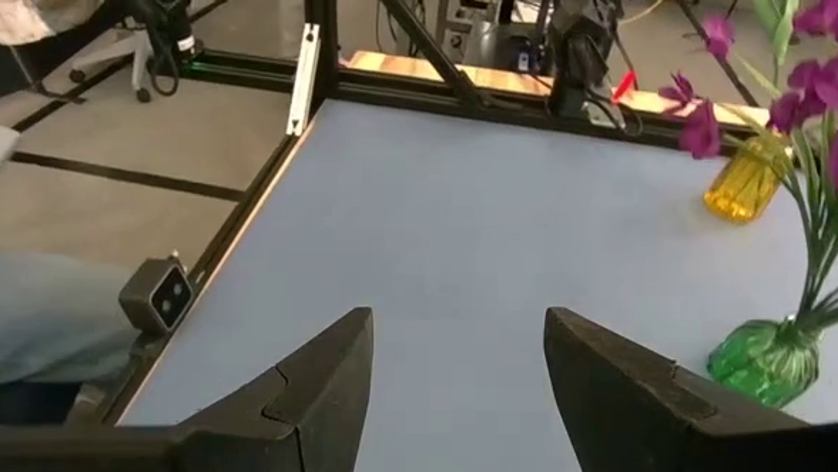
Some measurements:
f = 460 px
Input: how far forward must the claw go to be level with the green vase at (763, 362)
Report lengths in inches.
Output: 8.1
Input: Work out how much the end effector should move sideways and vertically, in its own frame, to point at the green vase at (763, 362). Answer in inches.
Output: 9.9 to the right, 5.9 down
